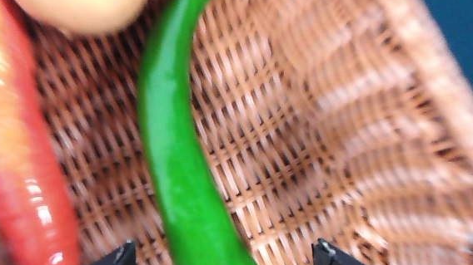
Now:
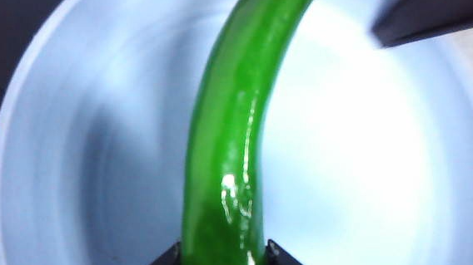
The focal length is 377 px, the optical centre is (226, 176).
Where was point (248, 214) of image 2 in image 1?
moved
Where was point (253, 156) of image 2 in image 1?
moved
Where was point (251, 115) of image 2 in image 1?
moved
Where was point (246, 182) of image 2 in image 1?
moved
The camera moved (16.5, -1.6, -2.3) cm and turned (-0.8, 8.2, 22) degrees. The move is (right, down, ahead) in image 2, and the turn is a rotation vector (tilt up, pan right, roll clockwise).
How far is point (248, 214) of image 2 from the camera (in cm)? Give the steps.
Match in image 1: it moved, so can't triangulate
Estimated depth ≈ 11.0 cm
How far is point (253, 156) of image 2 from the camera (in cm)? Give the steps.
Match in image 1: it moved, so can't triangulate
Estimated depth ≈ 11.3 cm
